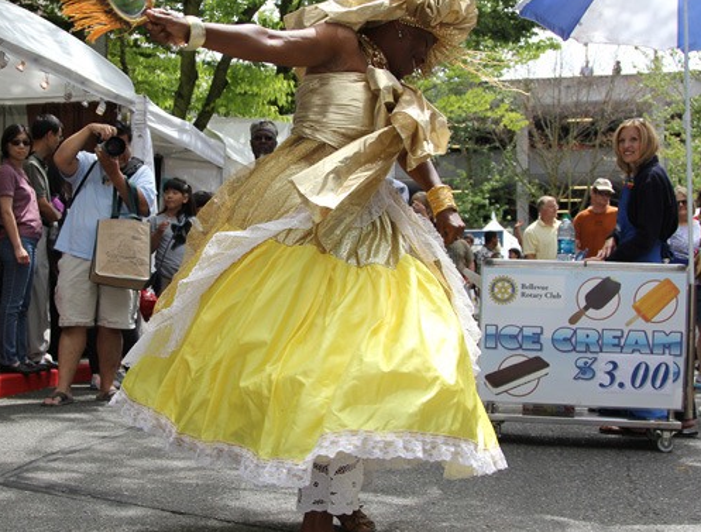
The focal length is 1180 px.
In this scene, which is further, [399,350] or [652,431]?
[652,431]

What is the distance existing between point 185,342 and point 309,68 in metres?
1.06

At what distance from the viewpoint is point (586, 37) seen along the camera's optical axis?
335 inches

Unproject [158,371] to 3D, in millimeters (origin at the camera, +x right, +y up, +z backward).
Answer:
(-645, -356, -3971)

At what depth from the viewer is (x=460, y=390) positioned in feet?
11.8

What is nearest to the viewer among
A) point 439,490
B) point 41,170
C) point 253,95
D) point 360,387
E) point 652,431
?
point 360,387

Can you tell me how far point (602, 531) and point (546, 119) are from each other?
3830cm

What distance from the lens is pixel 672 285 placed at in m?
6.83

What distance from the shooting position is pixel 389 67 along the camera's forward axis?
170 inches

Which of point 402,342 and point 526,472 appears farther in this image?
point 526,472

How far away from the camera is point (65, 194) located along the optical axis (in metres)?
9.07

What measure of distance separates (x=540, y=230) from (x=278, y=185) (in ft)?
31.3

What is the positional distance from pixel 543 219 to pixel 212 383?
9.98m

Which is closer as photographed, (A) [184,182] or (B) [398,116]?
(B) [398,116]

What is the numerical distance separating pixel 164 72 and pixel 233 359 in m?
15.9

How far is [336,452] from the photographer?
3.38m

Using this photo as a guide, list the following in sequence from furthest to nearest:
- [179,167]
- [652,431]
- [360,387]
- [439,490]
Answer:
1. [179,167]
2. [652,431]
3. [439,490]
4. [360,387]

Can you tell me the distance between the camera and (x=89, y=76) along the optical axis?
30.5ft

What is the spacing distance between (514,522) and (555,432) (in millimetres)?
2871

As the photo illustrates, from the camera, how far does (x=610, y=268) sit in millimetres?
6831

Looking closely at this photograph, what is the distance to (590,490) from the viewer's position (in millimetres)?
5448

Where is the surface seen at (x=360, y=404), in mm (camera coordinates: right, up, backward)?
(29, -406, -3480)

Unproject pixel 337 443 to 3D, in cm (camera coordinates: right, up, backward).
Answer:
(-4, -51, -339)
